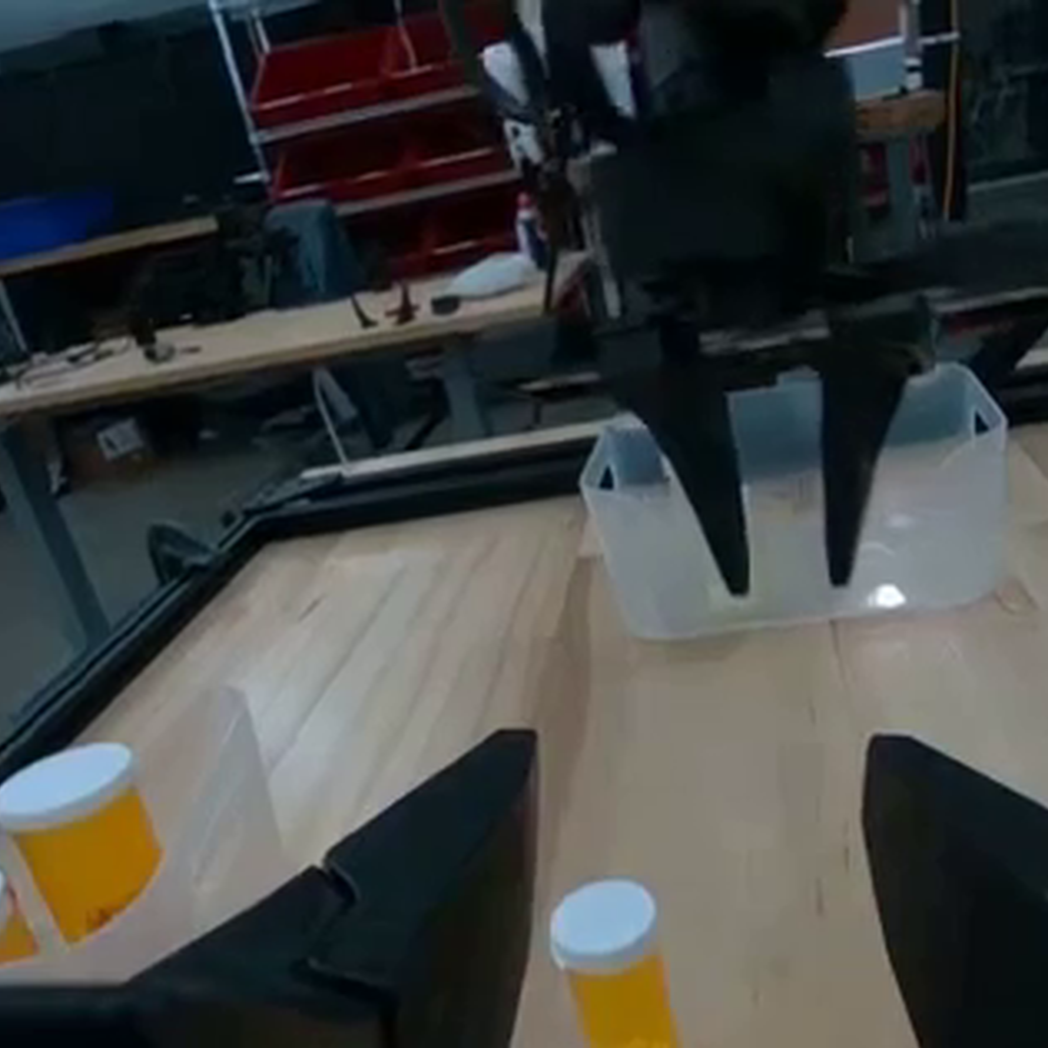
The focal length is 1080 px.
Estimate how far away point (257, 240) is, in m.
3.22
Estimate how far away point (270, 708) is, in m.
0.54
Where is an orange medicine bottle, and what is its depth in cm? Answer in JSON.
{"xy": [605, 956], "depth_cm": 25.5}
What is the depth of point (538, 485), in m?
0.76
